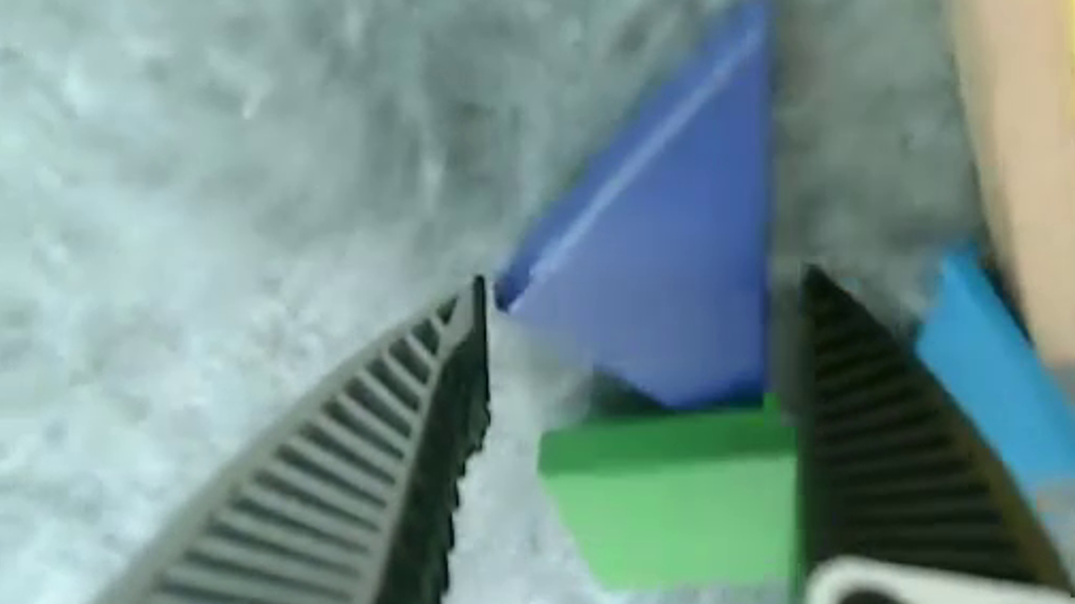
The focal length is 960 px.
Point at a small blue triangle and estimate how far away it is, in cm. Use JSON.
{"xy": [973, 346], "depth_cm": 12.6}
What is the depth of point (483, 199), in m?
0.12
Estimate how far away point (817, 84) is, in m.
0.12
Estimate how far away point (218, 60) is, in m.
0.11
